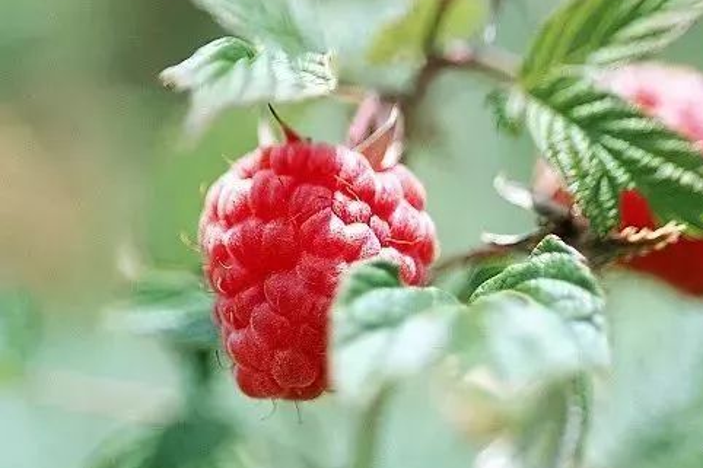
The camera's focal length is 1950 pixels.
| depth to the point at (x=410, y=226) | 6.2 in |
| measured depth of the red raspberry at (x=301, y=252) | 6.1 in |
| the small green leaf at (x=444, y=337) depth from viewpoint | 5.5 in |
